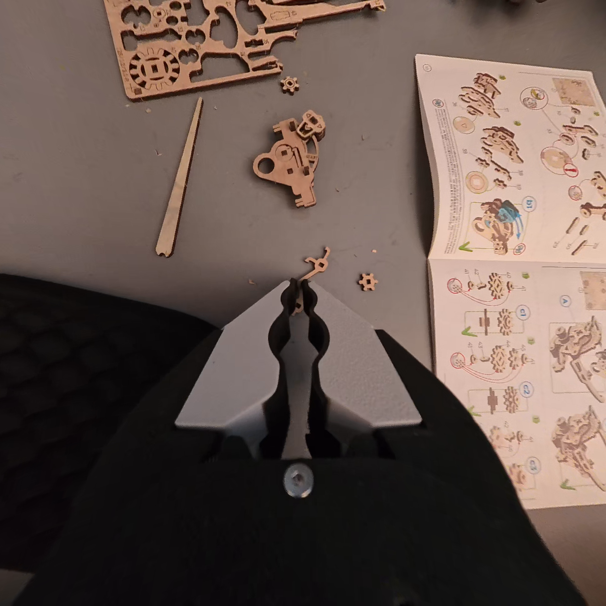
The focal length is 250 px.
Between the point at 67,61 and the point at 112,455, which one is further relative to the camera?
the point at 67,61

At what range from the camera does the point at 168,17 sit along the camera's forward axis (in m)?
0.164

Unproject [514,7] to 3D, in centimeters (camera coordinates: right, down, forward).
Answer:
(16.3, -22.7, 19.5)

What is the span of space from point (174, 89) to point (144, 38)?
0.043 metres

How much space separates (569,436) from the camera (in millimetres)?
161

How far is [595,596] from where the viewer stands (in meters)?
0.151

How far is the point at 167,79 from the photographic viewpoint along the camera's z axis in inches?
6.28

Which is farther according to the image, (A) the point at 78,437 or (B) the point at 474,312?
(B) the point at 474,312

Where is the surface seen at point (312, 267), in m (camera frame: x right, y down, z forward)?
(0.006, -0.022, 0.159)

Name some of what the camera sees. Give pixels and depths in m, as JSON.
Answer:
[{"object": "tapered wooden stick", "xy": [179, 183], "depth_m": 0.153}, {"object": "punched parts sheet", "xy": [197, 43], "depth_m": 0.164}, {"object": "flat wooden sub-assembly", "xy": [291, 161], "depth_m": 0.154}, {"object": "open instruction booklet", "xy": [511, 262], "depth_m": 0.169}, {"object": "small wooden gear", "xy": [368, 281], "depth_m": 0.161}]

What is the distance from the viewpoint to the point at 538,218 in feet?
0.531

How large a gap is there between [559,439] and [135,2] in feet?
1.267

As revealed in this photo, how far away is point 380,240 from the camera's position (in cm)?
16.5

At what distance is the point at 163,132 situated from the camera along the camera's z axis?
0.159m

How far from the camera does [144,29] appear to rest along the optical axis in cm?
16.2

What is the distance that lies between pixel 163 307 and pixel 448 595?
0.511 ft

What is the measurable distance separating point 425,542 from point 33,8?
0.317m

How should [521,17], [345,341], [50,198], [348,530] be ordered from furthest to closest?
[521,17], [50,198], [345,341], [348,530]
